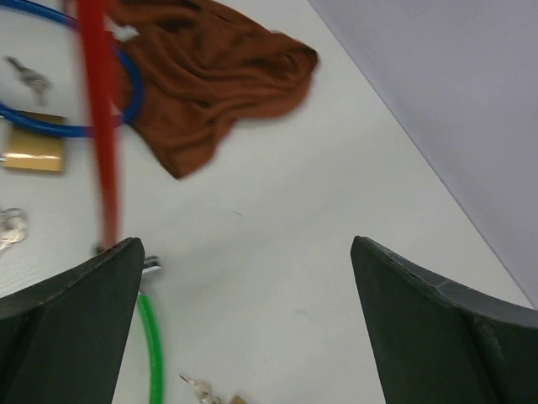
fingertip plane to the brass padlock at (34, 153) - 181mm.
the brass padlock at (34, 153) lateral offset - Left by 212mm.
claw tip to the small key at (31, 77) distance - 381mm.
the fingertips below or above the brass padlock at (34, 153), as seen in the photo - Below.
